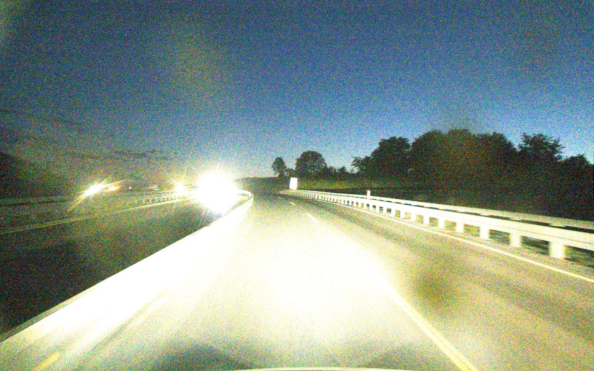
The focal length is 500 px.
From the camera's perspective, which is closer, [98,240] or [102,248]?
[102,248]

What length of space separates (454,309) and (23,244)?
1088 cm

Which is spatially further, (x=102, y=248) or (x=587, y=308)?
(x=102, y=248)

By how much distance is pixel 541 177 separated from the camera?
168ft

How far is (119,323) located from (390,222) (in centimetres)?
1768

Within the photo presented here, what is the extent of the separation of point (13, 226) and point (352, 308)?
1456cm

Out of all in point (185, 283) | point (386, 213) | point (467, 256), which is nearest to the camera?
point (185, 283)

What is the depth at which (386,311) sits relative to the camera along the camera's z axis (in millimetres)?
6155

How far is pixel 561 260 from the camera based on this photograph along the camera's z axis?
10.8 meters

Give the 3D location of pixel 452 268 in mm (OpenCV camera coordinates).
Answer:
(2933, 1598, 9742)

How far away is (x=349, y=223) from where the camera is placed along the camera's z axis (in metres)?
20.9

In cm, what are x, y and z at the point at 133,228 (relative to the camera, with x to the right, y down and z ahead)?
(-584, 151, 1735)

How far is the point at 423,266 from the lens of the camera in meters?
9.83

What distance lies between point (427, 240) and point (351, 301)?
8483 mm

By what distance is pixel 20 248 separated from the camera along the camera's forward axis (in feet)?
38.5

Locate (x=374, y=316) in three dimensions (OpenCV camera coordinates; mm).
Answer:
(864, 1525, 5956)

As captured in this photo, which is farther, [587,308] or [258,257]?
[258,257]

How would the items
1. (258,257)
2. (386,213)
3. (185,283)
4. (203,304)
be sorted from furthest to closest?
1. (386,213)
2. (258,257)
3. (185,283)
4. (203,304)

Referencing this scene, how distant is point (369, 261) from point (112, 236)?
26.4 ft

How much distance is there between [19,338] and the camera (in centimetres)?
328

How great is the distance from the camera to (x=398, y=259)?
426 inches

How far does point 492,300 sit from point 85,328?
513 cm

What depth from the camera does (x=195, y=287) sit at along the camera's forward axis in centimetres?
753
